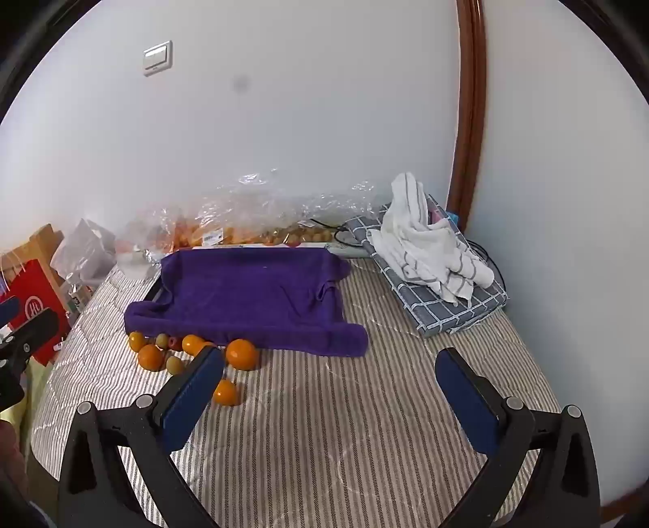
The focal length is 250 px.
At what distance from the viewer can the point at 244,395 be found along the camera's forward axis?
27.4 centimetres

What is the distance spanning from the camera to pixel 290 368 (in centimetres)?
31.0

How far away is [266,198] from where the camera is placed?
0.54 m

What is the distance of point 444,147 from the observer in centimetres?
55.5

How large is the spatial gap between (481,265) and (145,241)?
0.73 metres

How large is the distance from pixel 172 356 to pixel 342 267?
0.33 metres

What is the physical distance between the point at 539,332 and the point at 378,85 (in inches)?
25.51

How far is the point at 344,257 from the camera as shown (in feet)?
1.71

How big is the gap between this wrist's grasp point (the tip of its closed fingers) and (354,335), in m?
0.20

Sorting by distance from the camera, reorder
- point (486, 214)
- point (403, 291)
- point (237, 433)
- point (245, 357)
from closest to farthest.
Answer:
1. point (237, 433)
2. point (245, 357)
3. point (403, 291)
4. point (486, 214)

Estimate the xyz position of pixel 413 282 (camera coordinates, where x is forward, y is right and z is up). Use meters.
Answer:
(0.400, 0.139, -0.011)

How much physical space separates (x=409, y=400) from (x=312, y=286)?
0.25 m

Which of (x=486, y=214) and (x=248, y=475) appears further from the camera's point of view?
(x=486, y=214)

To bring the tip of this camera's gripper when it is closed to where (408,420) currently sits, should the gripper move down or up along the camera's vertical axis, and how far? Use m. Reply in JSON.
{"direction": "down", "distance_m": 0.133}

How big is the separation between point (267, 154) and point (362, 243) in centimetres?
31.6

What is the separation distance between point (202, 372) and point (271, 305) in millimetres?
315

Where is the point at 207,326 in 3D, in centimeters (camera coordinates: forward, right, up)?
(31.4, -17.1, -7.1)

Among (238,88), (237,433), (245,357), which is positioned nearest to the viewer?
(237,433)

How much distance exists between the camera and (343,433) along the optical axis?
23.8cm

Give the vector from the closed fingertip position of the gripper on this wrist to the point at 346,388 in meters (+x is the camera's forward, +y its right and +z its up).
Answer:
(0.159, 0.020, -0.103)

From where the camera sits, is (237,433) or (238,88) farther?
(238,88)

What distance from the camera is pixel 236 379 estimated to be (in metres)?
0.29

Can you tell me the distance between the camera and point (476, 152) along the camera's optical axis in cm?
51.2

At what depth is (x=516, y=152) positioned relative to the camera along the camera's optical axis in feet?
1.25

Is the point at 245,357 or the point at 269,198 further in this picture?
the point at 269,198

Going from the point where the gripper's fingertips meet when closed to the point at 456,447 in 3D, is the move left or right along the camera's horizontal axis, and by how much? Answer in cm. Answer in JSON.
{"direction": "right", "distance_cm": 14.5}

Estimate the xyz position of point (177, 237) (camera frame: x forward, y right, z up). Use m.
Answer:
(0.504, -0.358, 0.089)
